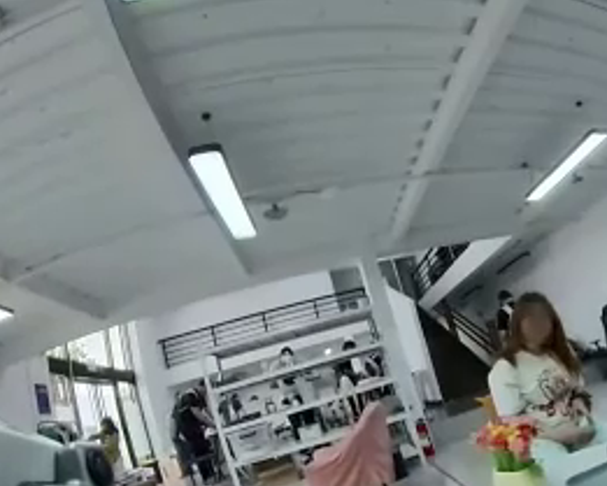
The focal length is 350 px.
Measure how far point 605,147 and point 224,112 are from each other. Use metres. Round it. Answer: They're about 3.8 metres apart.
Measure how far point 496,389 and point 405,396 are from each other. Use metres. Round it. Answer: They're about 2.7 metres apart.
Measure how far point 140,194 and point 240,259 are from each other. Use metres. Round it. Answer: They're about 1.5 metres apart.
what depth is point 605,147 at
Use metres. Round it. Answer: The depth is 3.1 metres.
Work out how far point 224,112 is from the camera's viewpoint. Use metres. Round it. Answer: Looks like 2.5 metres.
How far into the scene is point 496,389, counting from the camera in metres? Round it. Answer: That's 1.3 metres.
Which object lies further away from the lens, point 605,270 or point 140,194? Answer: Point 605,270 is deeper.
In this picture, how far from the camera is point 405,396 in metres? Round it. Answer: Roughly 3.6 metres from the viewpoint.
